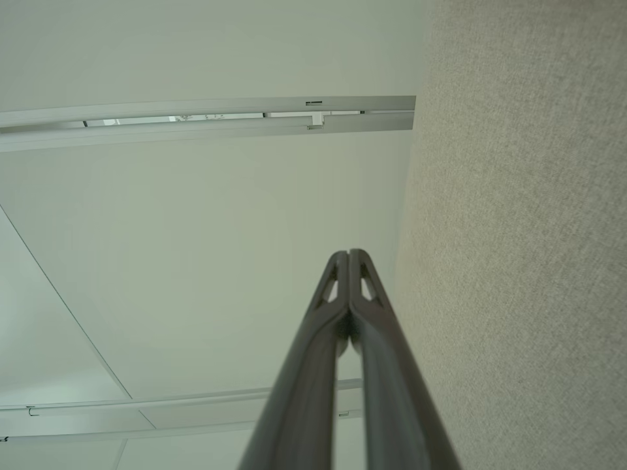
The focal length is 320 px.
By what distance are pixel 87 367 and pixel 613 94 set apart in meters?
1.380

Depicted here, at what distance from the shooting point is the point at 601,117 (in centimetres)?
13.1

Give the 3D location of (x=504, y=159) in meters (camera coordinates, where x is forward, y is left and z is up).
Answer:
(0.200, -0.123, 0.049)

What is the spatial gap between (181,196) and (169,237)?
12.6 centimetres

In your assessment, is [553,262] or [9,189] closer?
[553,262]

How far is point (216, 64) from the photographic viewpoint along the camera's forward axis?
656mm

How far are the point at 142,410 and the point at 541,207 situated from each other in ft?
4.803

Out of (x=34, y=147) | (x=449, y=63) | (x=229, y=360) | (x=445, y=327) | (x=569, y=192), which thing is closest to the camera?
(x=569, y=192)

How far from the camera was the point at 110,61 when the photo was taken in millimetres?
641

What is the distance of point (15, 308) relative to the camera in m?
0.942

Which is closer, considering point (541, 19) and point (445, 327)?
point (541, 19)

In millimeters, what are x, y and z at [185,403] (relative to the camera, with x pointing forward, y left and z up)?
(1215, 469, -622)

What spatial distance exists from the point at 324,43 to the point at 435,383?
24.70 inches

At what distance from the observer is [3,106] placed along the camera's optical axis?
0.669m

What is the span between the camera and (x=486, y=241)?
22.4cm

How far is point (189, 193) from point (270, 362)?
659mm

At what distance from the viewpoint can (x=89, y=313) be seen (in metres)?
0.967

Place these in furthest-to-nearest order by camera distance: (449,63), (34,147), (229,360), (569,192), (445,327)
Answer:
(229,360), (34,147), (445,327), (449,63), (569,192)

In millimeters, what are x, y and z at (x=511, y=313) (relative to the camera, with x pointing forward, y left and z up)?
(200, -128, -51)

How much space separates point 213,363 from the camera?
1119 mm

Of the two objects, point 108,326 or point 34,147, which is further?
point 108,326

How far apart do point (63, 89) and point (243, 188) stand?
1.308ft

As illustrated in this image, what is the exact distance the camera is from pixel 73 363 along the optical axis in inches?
42.14
